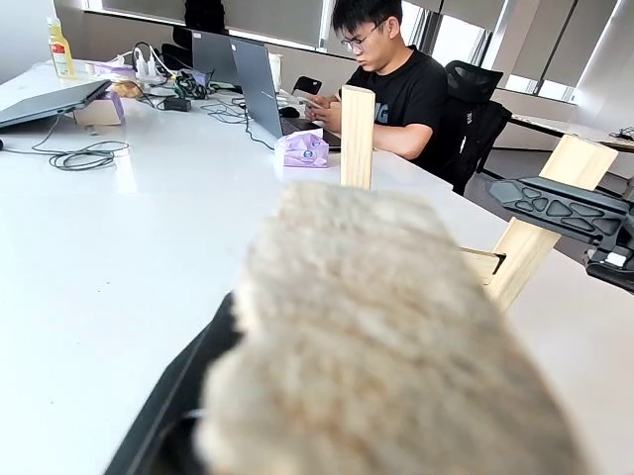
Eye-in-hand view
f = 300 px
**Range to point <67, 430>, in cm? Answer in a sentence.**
Point <67, 430> appears at a camera distance of 20.8 cm.

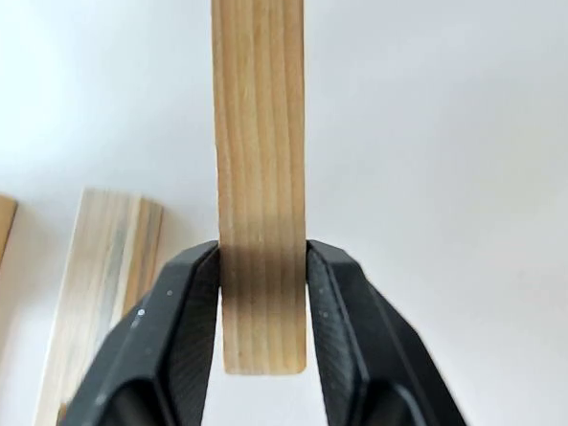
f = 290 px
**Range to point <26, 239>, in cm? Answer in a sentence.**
Point <26, 239> appears at a camera distance of 16.1 cm.

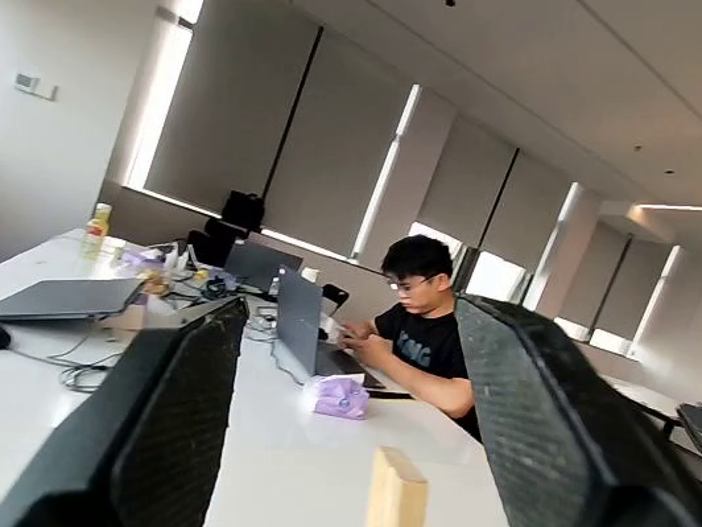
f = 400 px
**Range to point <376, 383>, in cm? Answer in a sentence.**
Point <376, 383> appears at a camera distance of 111.1 cm.

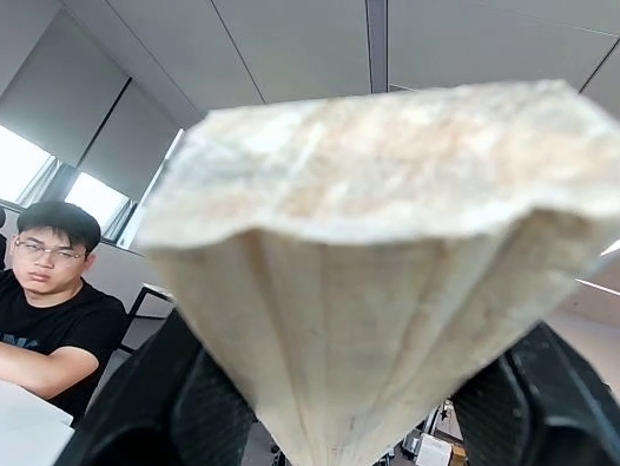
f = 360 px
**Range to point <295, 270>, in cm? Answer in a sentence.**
Point <295, 270> appears at a camera distance of 4.6 cm.

